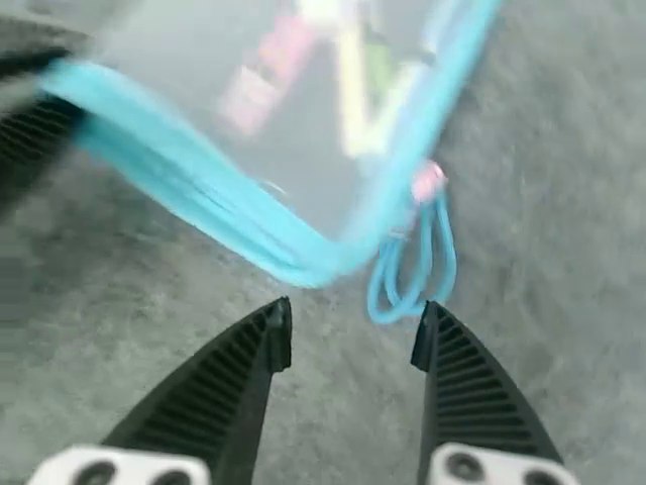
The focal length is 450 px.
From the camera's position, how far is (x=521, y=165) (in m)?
0.261

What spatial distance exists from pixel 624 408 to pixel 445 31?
245 mm

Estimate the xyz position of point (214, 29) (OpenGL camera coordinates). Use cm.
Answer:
(-6.1, 11.0, -23.7)

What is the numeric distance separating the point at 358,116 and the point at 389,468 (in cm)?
19.8

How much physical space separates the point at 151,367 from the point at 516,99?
0.249 metres

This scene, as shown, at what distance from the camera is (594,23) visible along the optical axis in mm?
265

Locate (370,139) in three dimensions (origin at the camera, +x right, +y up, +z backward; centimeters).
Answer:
(2.1, 5.6, -24.9)

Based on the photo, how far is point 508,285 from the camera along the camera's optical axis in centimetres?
26.2

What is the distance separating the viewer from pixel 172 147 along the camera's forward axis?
0.616 feet

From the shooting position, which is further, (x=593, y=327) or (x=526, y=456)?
(x=593, y=327)

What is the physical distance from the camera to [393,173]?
0.251 m

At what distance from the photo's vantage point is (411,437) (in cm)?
26.0

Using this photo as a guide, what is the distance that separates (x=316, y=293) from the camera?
0.250m

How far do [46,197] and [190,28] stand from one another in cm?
11.3

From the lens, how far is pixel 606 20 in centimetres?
26.6

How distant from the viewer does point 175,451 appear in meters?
0.079

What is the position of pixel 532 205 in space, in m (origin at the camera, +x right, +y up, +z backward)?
(0.115, 0.021, -0.262)

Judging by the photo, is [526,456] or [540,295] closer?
[526,456]

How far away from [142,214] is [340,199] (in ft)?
0.342

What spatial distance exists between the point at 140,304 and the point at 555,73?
264 millimetres

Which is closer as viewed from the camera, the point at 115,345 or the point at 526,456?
the point at 526,456
